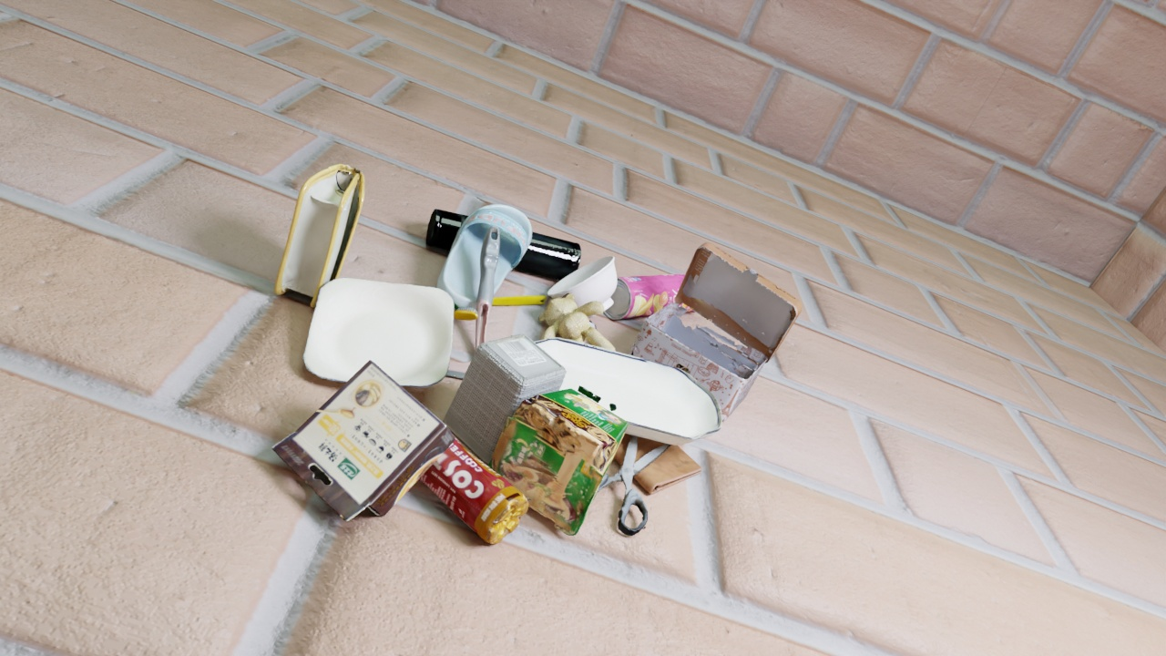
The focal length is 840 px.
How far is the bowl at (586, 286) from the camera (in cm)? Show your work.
Opposite edges: (548, 289), (616, 289)
Physical size across the view ~ 10.5 cm
Size in pixels = 616 - 548 = 68 px
Depth = focal length * physical size / size in pixels = 840 * 10.5 / 68 = 129.7 cm
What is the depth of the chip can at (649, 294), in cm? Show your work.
Opposite edges: (604, 314), (684, 275)
Physical size across the view ~ 14.8 cm
Size in pixels = sqrt((684 - 604)**2 + (314 - 275)**2) = 89 px
Depth = focal length * physical size / size in pixels = 840 * 14.8 / 89 = 139.7 cm
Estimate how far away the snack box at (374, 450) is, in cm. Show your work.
Opposite edges: (412, 396), (317, 494)
Physical size across the view ~ 13.2 cm
Size in pixels = sqrt((412 - 317)**2 + (494 - 396)**2) = 136 px
Depth = focal length * physical size / size in pixels = 840 * 13.2 / 136 = 81.5 cm
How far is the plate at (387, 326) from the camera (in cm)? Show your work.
Opposite edges: (307, 332), (453, 332)
Physical size across the view ~ 17.1 cm
Size in pixels = 453 - 307 = 146 px
Depth = focal length * physical size / size in pixels = 840 * 17.1 / 146 = 98.4 cm
